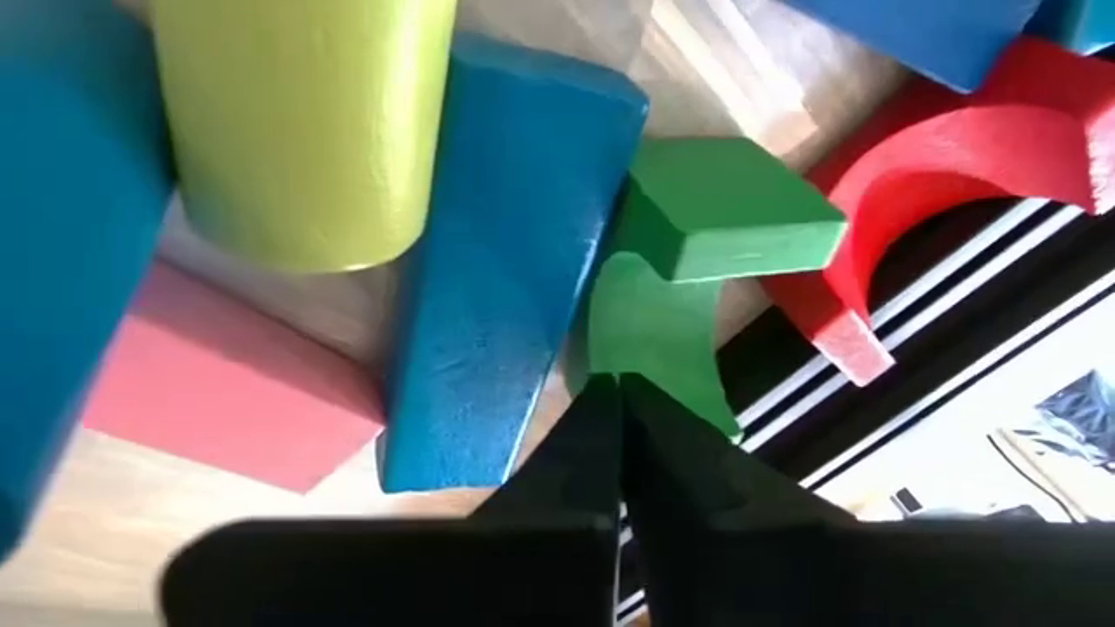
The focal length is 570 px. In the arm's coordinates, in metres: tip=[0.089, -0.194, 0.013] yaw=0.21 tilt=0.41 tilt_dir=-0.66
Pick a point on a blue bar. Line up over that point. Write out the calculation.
Blue bar: pixel (497, 296)
Spot straight below the gripper: (599, 383)
Gap right in the image ≈ -0.020 m
Gap up in the image ≈ 0.028 m
Image right, in the arm's axes = (cos(yaw), sin(yaw)) = (cos(0.21), sin(0.21)) = (0.978, 0.208)
Image up, in the arm's axes = (-sin(yaw), cos(yaw)) = (-0.208, 0.978)
Move = gap right × image right + gap up × image up = -0.020 × (0.978, 0.208) + 0.028 × (-0.208, 0.978) = (-0.025, 0.023) m
New position = tip + move = (0.089, -0.194) + (-0.025, 0.023) = (0.064, -0.171) m
Length of the move = √((-0.025)² + 0.023²) = 0.034 m
Already lined up (within 0.02 m)? 0.034 ≥ 0.02, so no
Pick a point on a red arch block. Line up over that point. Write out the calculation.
Red arch block: pixel (950, 166)
Spot straight below the gripper: (599, 383)
Gap right in the image ≈ 0.068 m
Gap up in the image ≈ 0.039 m
Image right, in the arm's axes = (cos(yaw), sin(yaw)) = (cos(0.21), sin(0.21)) = (0.978, 0.208)
Image up, in the arm's axes = (-sin(yaw), cos(yaw)) = (-0.208, 0.978)
Move = gap right × image right + gap up × image up = 0.068 × (0.978, 0.208) + 0.039 × (-0.208, 0.978) = (0.058, 0.052) m
New position = tip + move = (0.089, -0.194) + (0.058, 0.052) = (0.147, -0.142) m
Length of the move = √(0.058² + 0.052²) = 0.078 m
Already lined up (within 0.02 m)? 0.078 ≥ 0.02, so no
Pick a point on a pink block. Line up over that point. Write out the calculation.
Pink block: pixel (218, 392)
Spot straight below the gripper: (599, 383)
Gap right in the image ≈ -0.065 m
Gap up in the image ≈ 0.017 m
Image right, in the arm's axes = (cos(yaw), sin(yaw)) = (cos(0.21), sin(0.21)) = (0.978, 0.208)
Image up, in the arm's axes = (-sin(yaw), cos(yaw)) = (-0.208, 0.978)
Move = gap right × image right + gap up × image up = -0.065 × (0.978, 0.208) + 0.017 × (-0.208, 0.978) = (-0.067, 0.003) m
New position = tip + move = (0.089, -0.194) + (-0.067, 0.003) = (0.022, -0.191) m
Length of the move = √((-0.067)² + 0.003²) = 0.067 m
Already lined up (within 0.02 m)? 0.067 ≥ 0.02, so no
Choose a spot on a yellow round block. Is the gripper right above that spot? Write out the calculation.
Yellow round block: pixel (297, 122)
Spot straight below the gripper: (599, 383)
Gap right in the image ≈ -0.040 m
Gap up in the image ≈ 0.063 m
Image right, in the arm's axes = (cos(yaw), sin(yaw)) = (cos(0.21), sin(0.21)) = (0.978, 0.208)
Image up, in the arm's axes = (-sin(yaw), cos(yaw)) = (-0.208, 0.978)
Move = gap right × image right + gap up × image up = -0.040 × (0.978, 0.208) + 0.063 × (-0.208, 0.978) = (-0.052, 0.053) m
New position = tip + move = (0.089, -0.194) + (-0.052, 0.053) = (0.037, -0.141) m
Length of the move = √((-0.052)² + 0.053²) = 0.074 m
Lined up (within 0.02 m)? 0.074 ≥ 0.02, so no
